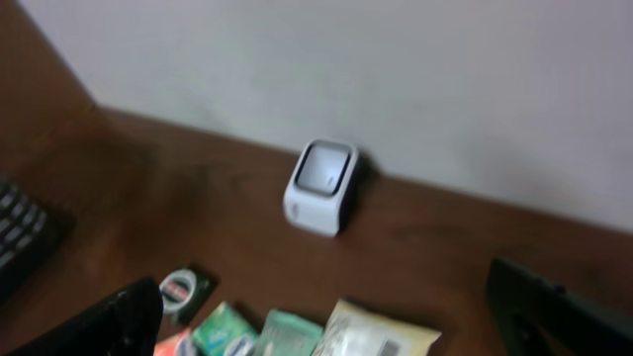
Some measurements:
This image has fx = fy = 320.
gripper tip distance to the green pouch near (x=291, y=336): 30.1 cm
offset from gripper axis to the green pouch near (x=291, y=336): 2.6 cm left / 24.0 cm down
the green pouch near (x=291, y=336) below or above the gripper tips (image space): below
